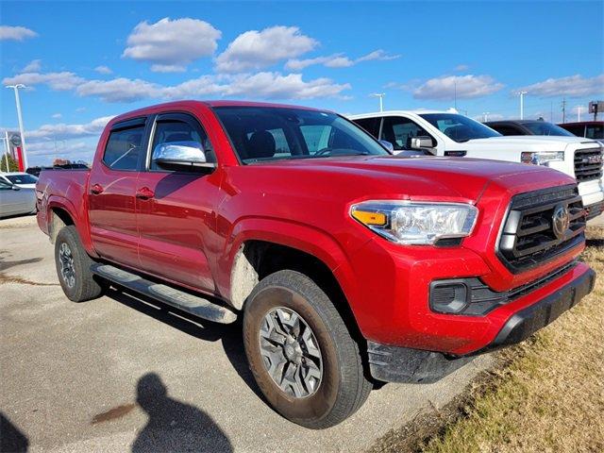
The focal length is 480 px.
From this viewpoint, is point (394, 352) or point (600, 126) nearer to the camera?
point (394, 352)

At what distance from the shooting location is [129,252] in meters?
4.30

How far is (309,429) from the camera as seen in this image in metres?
2.85

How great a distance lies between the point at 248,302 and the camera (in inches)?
119

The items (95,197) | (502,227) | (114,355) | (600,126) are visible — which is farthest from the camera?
(600,126)

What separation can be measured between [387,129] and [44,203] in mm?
5401

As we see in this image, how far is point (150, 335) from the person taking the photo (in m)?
4.42

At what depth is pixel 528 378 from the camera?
3.23 metres

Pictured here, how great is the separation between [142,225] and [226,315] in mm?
1253

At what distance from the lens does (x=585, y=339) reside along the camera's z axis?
3.78 meters

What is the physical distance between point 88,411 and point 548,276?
2.97m

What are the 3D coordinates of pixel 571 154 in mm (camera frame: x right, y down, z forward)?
(3569, -956, 6391)

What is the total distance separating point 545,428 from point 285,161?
7.31 ft

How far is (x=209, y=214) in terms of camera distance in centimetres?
325

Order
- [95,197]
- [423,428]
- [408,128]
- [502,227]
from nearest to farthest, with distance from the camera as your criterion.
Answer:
1. [502,227]
2. [423,428]
3. [95,197]
4. [408,128]

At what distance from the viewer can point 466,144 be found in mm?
7176

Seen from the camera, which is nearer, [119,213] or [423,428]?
[423,428]

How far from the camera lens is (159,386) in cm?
344

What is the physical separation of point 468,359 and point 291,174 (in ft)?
4.57

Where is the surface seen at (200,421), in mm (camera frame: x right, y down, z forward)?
(-629, 1208, 2990)

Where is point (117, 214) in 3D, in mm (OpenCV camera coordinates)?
(-1678, -107, 4387)

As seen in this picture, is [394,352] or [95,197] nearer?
[394,352]

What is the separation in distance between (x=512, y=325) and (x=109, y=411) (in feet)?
8.20
